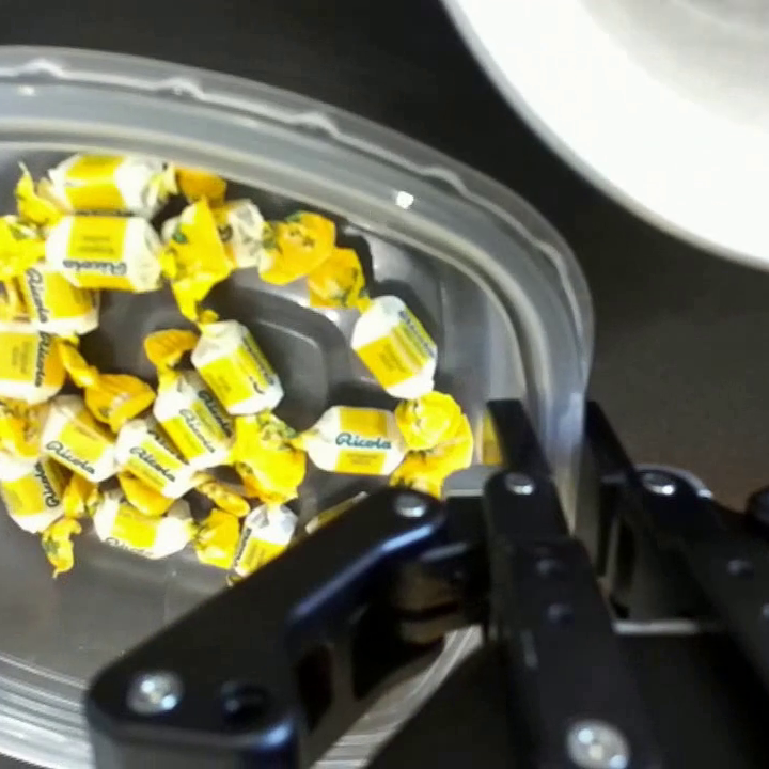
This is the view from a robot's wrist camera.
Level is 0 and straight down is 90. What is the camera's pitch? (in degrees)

64

